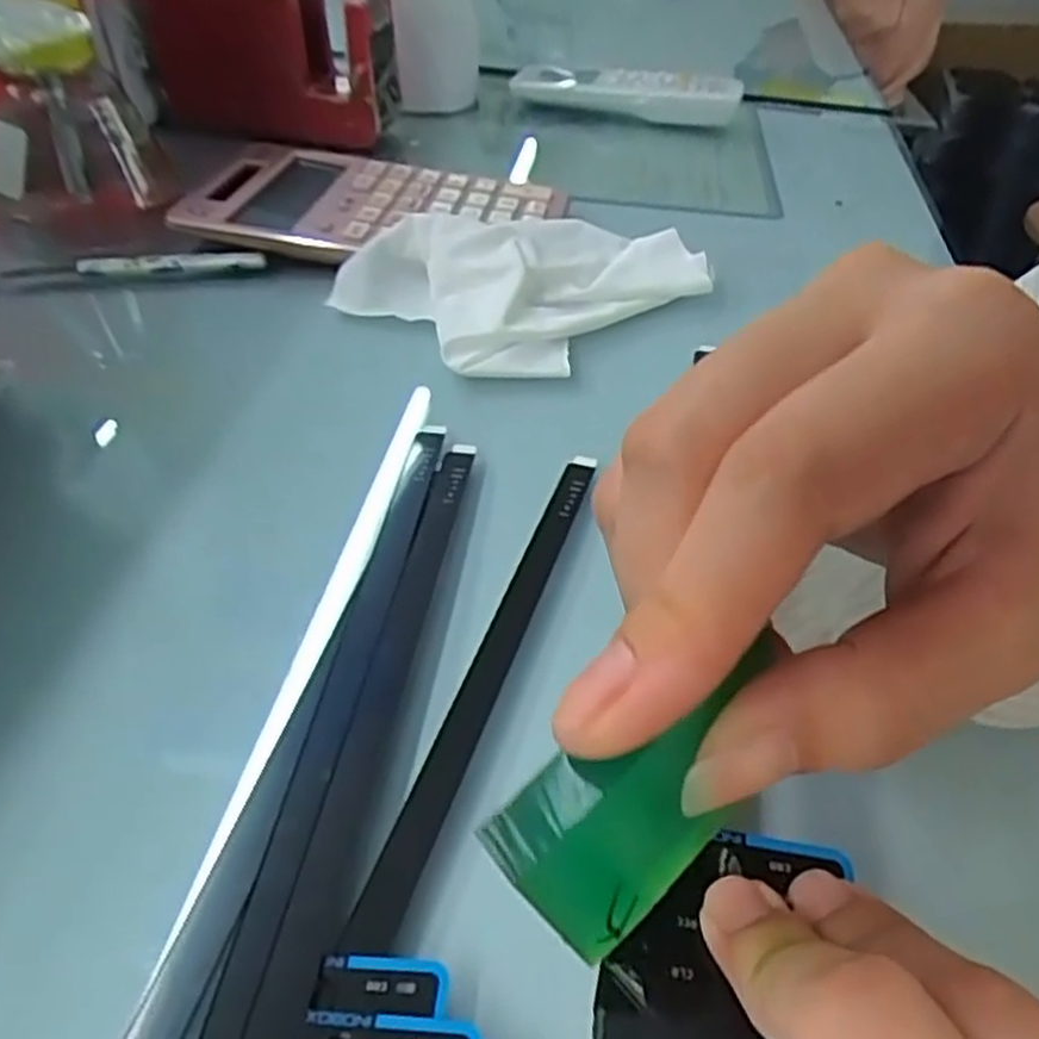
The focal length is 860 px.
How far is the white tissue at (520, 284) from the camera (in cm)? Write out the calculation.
Endpoints: (335, 277), (713, 289)
Real span ≈ 17.5 cm
Apparent span = sqrt((713 - 335)^2 + (289 - 277)^2) = 378 px
Distance from the camera = focal length * real span / apparent span = 860 * 17.5 / 378 = 39.8 cm
